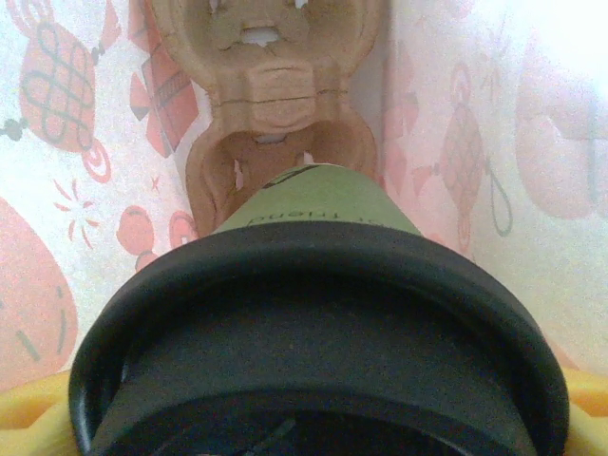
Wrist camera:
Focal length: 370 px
How far back from the lens is the spot at (x=111, y=313)? Answer in a sentence.
Answer:
I'd estimate 0.06 m.
What distance separates the spot at (x=200, y=363) from the camera? Tell me briefly.
Answer:
About 0.05 m.
Tell me the distance from the viewpoint to the coffee at (x=318, y=204). Tell me briefly.
Answer:
Depth: 0.08 m.
Of the spot at (x=358, y=210) and the spot at (x=115, y=303), which sits deeper in the scene? Tell me briefly.
Answer:
The spot at (x=358, y=210).
Can you measure the coffee at (x=318, y=204) to the spot at (x=115, y=303)? Answer in a sentence.
Answer:
They're about 0.04 m apart.
Are the camera and the spot at (x=46, y=389) more than 0.1 m apart?
Answer:
No.
